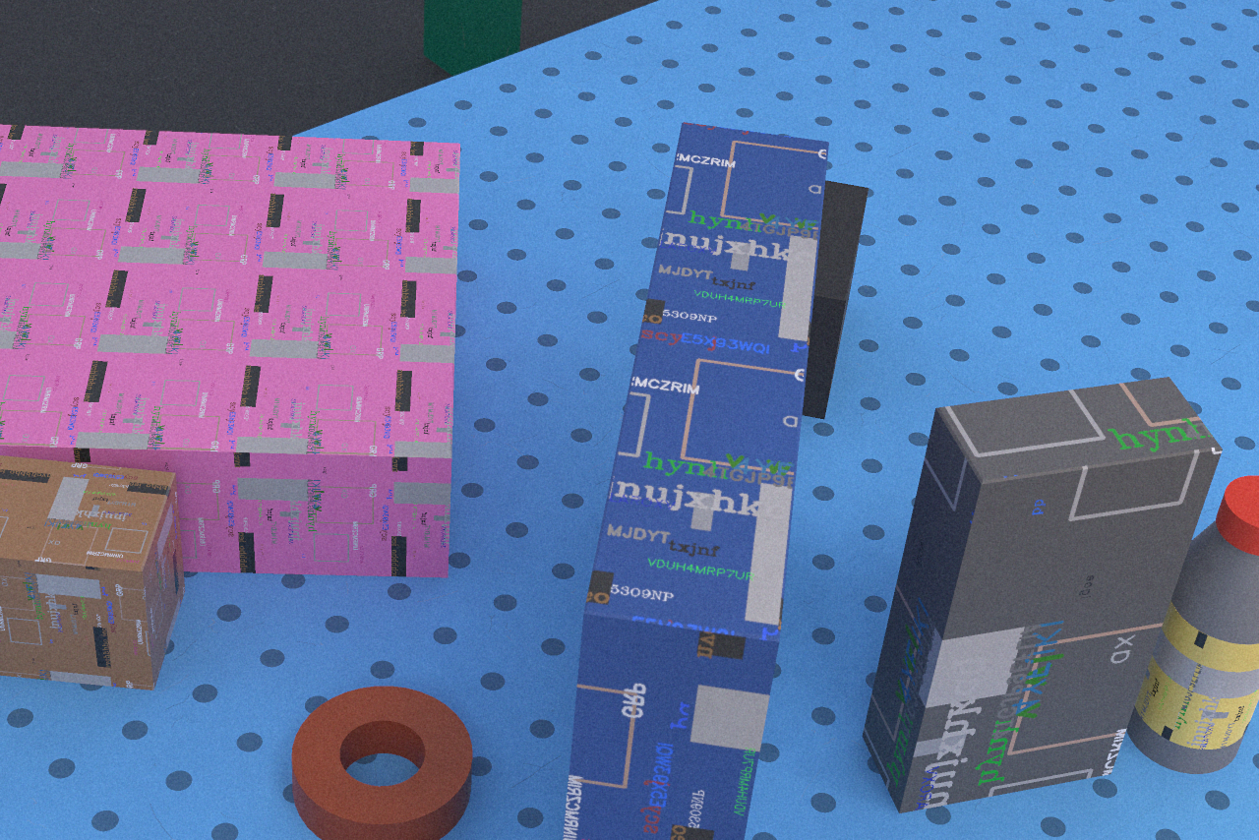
Q: Does the point at column 403, row 553 or the box seen at column 700, row 500 sit farther from the camera?
A: The point at column 403, row 553
Q: Give me the range from the camera to the point at column 1242, row 560. Answer in cm.
A: Around 78.5 cm
Q: From this vantage point, how far off is the point at column 389, row 159 (cm)?
A: Around 101.0 cm
